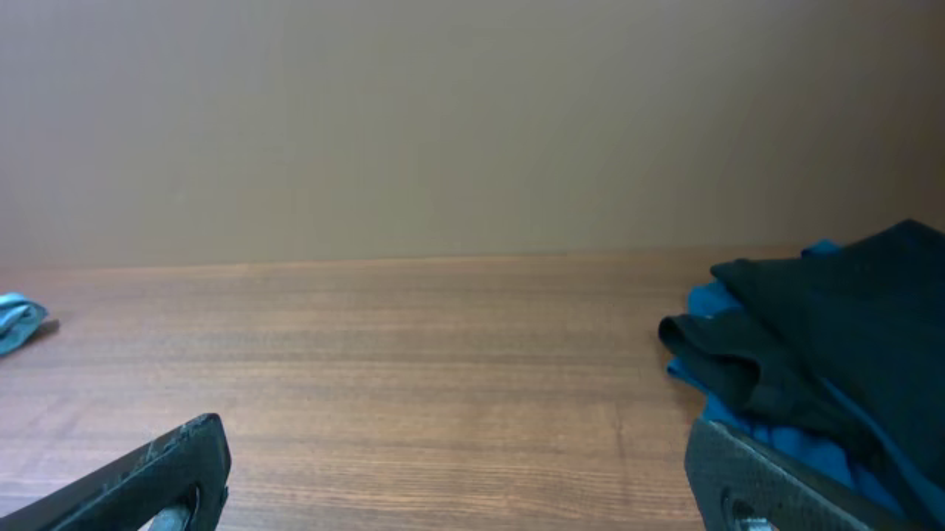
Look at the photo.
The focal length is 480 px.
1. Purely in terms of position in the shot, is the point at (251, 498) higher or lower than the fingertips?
Lower.
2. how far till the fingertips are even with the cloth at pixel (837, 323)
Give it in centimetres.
23.7 cm.
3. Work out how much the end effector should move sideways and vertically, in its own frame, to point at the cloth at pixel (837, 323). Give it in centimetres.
Right 27.8 cm, then down 11.9 cm.
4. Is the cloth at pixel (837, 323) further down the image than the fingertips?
No.
